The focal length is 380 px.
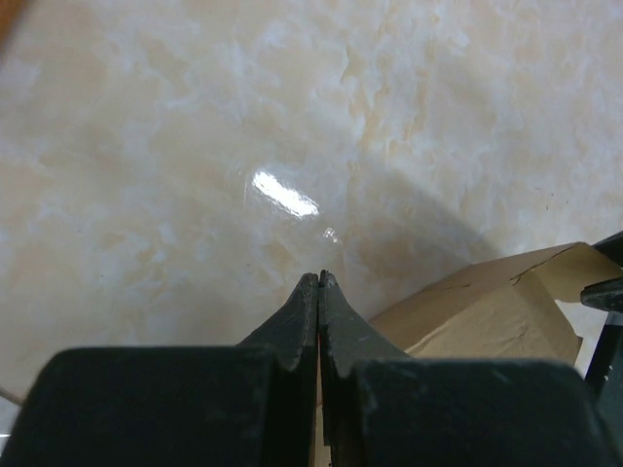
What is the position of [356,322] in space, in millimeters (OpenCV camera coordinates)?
(10, 22, 95)

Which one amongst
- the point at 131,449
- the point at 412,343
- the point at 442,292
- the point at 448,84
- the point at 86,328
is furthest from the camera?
the point at 448,84

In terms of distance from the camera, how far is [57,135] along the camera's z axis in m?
0.20

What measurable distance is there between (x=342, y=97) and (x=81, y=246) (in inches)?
7.17

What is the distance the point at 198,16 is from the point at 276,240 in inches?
5.68

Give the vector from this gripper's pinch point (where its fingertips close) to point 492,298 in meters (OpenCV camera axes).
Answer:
(0.080, 0.011, 0.026)

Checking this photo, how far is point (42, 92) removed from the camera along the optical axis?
199mm

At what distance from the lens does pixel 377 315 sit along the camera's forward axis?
0.832ft

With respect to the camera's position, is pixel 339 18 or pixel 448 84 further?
pixel 448 84

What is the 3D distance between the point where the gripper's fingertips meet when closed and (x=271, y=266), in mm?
89

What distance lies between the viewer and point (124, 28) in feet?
0.70

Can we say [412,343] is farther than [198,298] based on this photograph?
No

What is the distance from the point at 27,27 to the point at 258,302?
19.2cm

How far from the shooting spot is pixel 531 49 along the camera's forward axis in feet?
1.04

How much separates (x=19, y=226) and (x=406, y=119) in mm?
243

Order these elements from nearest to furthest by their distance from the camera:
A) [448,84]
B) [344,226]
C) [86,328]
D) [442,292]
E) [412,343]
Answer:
[412,343] → [86,328] → [442,292] → [344,226] → [448,84]

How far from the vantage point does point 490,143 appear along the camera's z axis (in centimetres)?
29.6

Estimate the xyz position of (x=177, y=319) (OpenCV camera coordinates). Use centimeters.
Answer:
(-7.8, 4.8, 21.4)

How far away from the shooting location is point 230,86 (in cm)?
23.2

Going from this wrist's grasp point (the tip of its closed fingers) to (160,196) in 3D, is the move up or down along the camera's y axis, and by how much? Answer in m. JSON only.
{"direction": "up", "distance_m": 0.041}

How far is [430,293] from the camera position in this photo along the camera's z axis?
0.24 m

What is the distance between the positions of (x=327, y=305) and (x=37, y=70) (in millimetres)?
206

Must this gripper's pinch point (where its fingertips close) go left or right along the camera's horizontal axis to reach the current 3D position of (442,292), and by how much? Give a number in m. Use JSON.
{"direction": "right", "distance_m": 0.074}

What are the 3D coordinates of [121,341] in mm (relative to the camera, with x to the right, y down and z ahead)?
(-105, 58, 204)

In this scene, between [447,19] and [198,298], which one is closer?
[198,298]

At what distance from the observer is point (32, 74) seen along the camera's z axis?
198 mm

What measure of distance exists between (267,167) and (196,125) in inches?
1.90
